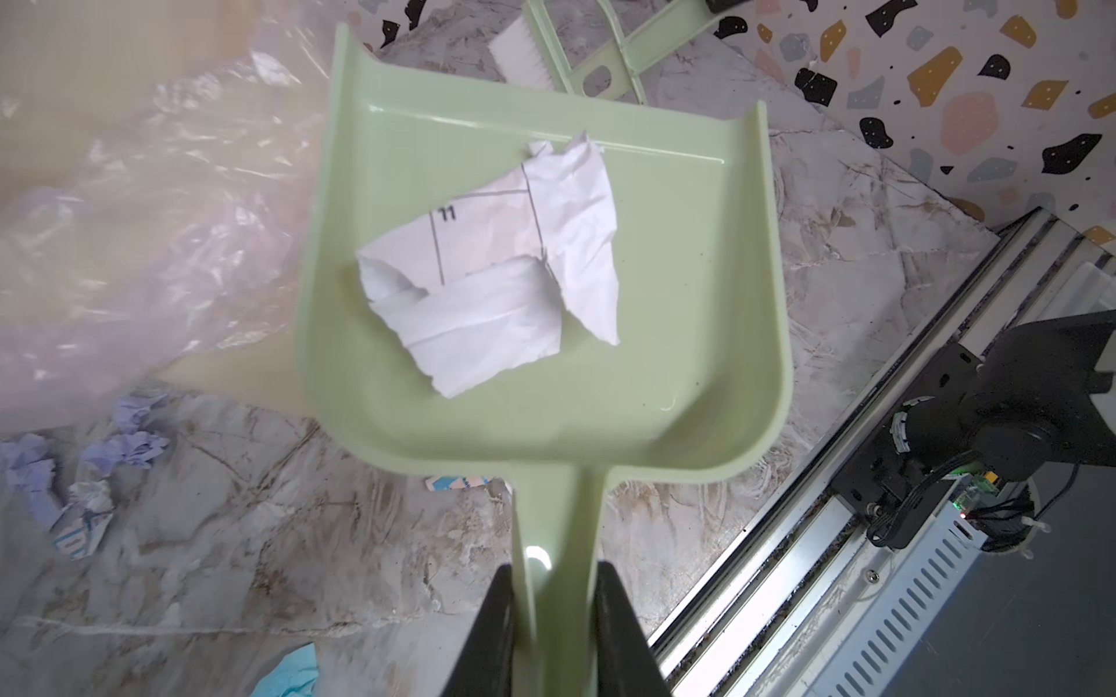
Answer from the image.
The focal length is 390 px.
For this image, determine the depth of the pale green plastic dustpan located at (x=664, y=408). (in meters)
0.120 meters.
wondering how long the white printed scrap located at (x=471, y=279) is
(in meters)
0.074 meters.
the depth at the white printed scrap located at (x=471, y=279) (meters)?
0.111 meters.
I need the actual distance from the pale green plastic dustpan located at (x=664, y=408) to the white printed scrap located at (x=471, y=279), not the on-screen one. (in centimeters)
6.8 centimeters.
